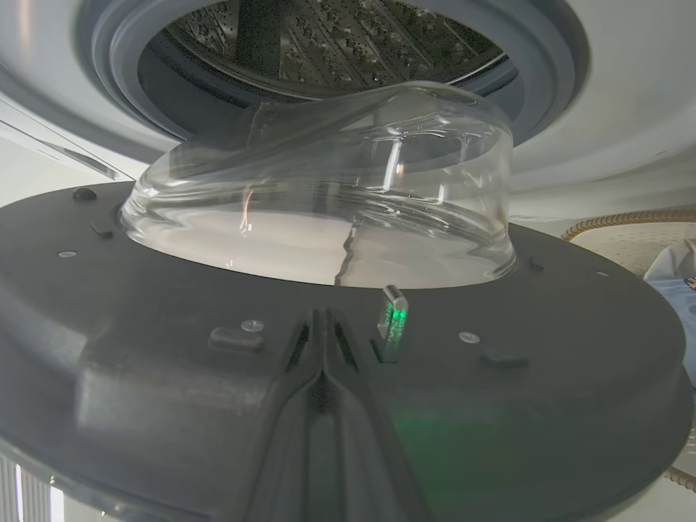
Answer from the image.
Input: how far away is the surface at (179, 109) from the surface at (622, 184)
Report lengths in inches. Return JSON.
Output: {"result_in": 15.5}
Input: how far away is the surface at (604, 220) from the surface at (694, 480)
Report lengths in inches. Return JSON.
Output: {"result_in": 12.4}
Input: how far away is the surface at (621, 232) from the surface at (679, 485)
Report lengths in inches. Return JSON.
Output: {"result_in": 12.2}
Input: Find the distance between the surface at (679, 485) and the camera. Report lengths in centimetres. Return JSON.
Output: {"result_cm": 43.3}
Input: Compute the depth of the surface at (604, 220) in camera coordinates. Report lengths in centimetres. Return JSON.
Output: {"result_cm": 42.1}
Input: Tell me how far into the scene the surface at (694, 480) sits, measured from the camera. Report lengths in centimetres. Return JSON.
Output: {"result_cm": 41.8}
